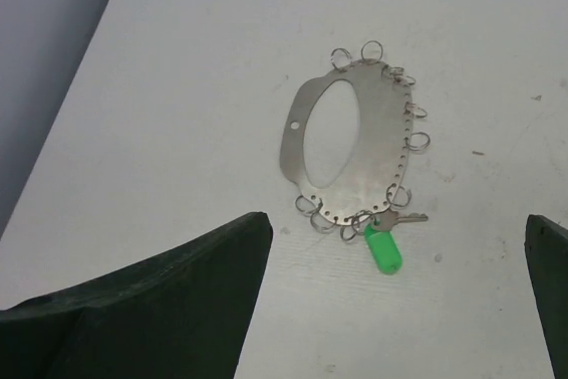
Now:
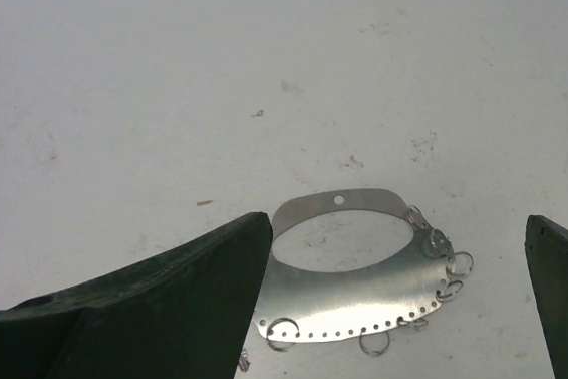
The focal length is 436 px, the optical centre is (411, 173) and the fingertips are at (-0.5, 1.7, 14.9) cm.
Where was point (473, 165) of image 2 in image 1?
out of view
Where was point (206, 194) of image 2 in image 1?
[481, 147]
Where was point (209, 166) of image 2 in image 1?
[488, 126]
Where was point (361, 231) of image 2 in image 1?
out of view
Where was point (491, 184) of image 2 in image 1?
out of view
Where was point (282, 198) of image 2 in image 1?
[535, 174]
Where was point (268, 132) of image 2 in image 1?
[540, 116]
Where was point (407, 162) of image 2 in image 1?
out of view
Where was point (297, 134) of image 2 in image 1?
[562, 127]
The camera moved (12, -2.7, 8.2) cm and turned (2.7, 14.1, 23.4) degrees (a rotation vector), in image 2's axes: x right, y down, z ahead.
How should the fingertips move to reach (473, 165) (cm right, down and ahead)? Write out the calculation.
Same point in image 1: out of view, so can't triangulate
Depth by eye: about 40.4 cm
Right of the camera = (x - centre x) * depth / focal length = (473 - 411) * 40.4 / 436 = 5.7 cm
Down from the camera = (y - centre y) * depth / focal length = (165 - 173) * 40.4 / 436 = -0.7 cm
From the fingertips = (right, down, depth) - fingertips = (5.7, -0.7, 40.4) - (-0.5, 1.7, 14.9) = (6.2, -2.4, 25.5) cm
Between the fingers? no
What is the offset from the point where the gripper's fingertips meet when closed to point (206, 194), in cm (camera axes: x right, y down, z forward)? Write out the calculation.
Same point in image 1: (481, 147)
Lens distortion: small
Without the rotation = (481, 147) rotated by (-2.7, -14.1, -23.4) degrees = (364, 163)
Shift in x = 364 - 206 = 158 px
Pixels from centre = 364 - 411 = -47 px
Depth = (focal length * move right - pixels from centre * move ahead) / shift = (436 * 12 - (-47) * 8.2) / 158 = (5232 - (-385.4)) / 158 = 5617.4 / 158 = 35.6 cm
Right of the camera: about -16.9 cm
Down from the camera: about 1.7 cm
From the fingertips = (right, down, depth) - fingertips = (-16.9, 1.7, 35.6) - (-0.5, 1.7, 14.9) = (-16.4, 0.0, 20.7) cm
Between the fingers? no
